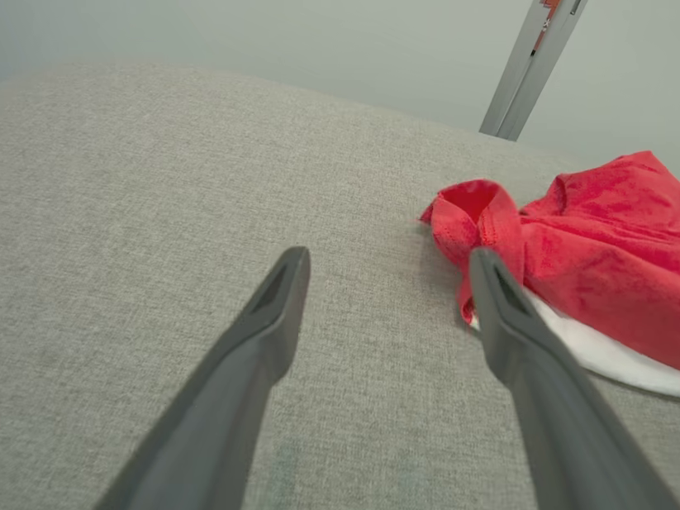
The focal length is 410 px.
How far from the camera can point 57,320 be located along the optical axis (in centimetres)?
18.2

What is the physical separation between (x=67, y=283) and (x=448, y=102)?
64.4 cm

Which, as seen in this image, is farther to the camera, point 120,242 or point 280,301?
point 120,242

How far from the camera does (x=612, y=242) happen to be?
0.693 ft

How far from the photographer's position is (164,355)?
0.177 metres

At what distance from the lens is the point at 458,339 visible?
201 mm

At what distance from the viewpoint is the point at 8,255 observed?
20.2 cm

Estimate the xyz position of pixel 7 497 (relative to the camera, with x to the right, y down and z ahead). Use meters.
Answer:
(-0.110, 0.080, 0.139)

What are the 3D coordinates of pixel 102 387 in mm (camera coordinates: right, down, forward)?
(-92, 51, 165)

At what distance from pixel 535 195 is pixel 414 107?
44.2 cm

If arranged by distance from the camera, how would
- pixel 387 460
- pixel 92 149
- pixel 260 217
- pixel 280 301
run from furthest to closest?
pixel 92 149 > pixel 260 217 > pixel 387 460 > pixel 280 301

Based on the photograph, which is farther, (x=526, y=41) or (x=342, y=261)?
(x=526, y=41)

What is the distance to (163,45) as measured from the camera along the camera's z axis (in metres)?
0.697

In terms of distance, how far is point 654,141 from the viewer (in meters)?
0.663

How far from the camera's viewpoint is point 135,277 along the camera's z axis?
201 mm

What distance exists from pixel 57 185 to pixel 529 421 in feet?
0.880

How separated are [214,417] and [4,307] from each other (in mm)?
170

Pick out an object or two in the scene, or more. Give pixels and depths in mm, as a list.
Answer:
- garment [658, 284]: 176 mm
